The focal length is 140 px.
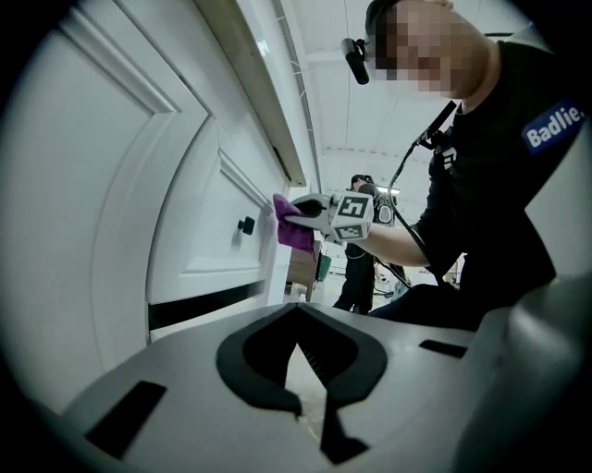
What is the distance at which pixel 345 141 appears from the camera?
96.97 inches

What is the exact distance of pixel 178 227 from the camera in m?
0.121

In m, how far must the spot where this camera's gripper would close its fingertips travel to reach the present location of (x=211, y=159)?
0.188

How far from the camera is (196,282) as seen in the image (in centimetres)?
14.8

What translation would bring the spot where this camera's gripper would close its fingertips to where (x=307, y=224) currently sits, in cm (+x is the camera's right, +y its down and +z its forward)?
(1.7, -7.7, 19.8)

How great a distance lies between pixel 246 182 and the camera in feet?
0.724

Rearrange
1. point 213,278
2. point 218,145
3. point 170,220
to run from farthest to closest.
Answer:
point 213,278 → point 218,145 → point 170,220

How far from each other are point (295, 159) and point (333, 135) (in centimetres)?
281.4

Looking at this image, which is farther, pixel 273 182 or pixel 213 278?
pixel 273 182

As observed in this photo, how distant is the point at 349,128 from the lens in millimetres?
2124

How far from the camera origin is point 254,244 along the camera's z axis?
0.977 feet

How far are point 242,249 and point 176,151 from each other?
0.622 feet

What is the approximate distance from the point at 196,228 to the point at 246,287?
19.9 centimetres

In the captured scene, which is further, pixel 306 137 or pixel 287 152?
pixel 306 137

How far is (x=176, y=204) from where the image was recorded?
0.114 meters

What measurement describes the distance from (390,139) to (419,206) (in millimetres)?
3015

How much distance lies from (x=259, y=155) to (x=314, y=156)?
316.8cm

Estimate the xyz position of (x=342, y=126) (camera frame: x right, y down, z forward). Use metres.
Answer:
(0.848, -2.012, 2.104)

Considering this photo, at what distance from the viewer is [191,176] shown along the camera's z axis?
0.406 feet

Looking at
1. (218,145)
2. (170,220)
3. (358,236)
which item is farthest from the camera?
(358,236)

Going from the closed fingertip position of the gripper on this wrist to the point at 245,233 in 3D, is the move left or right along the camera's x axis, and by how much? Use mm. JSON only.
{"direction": "left", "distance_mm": 96}

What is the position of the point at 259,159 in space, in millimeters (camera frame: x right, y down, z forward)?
(-72, -149, 247)

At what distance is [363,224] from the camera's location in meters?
0.233

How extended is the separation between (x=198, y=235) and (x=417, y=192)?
189.19 inches

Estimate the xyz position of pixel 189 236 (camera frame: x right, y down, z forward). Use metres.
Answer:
(-0.122, 0.002, 0.136)
